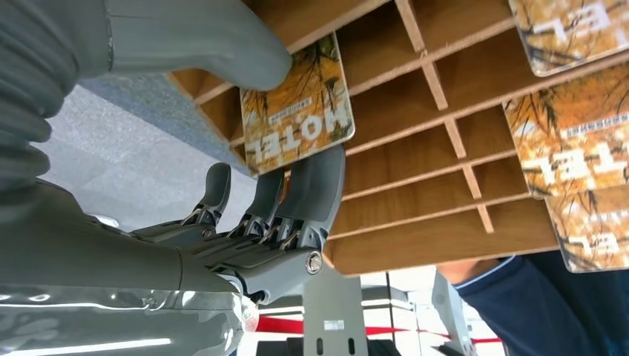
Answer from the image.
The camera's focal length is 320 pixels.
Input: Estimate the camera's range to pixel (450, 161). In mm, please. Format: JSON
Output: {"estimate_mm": 136}
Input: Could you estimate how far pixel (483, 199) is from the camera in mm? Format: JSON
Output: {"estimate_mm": 143}
